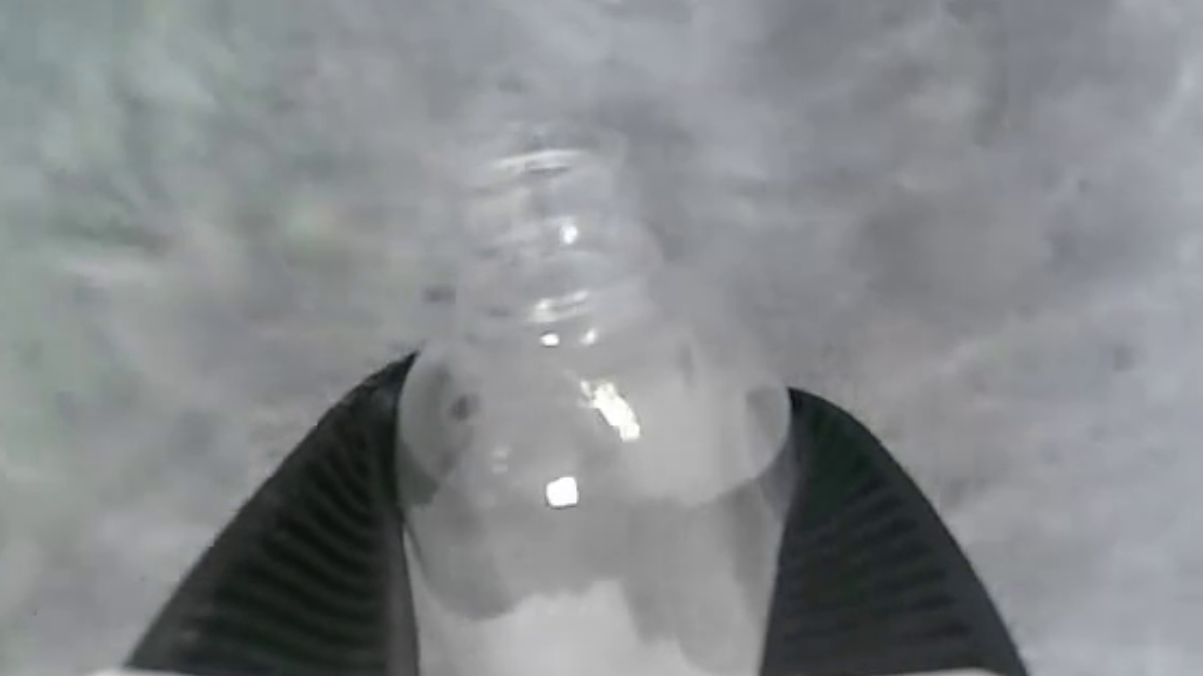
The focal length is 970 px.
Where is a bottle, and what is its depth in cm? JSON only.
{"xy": [592, 424], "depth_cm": 12.3}
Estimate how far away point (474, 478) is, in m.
0.121
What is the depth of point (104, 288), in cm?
11.5
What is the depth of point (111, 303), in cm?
11.6
